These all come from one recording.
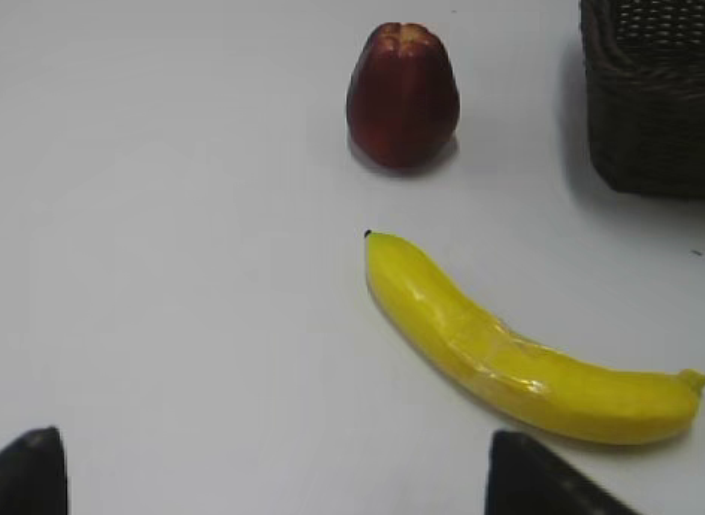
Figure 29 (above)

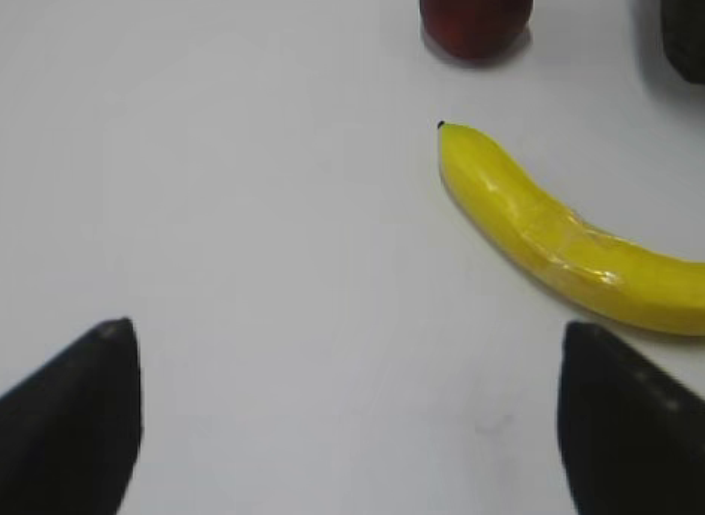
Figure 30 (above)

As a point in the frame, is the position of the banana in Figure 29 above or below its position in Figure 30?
below

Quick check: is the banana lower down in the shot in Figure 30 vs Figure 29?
no

